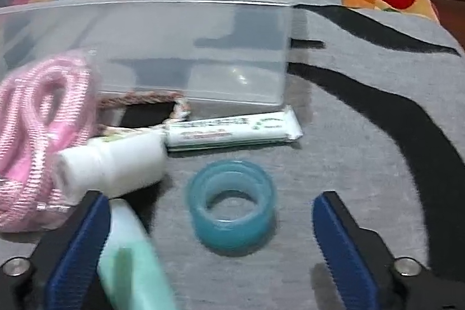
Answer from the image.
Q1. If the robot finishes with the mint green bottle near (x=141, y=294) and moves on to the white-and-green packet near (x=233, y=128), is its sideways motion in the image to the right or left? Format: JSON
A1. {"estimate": "right"}

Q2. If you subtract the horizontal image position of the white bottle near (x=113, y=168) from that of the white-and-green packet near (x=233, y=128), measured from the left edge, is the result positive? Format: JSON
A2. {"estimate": "yes"}

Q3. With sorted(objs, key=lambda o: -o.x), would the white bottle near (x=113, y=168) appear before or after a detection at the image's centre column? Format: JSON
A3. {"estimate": "after"}

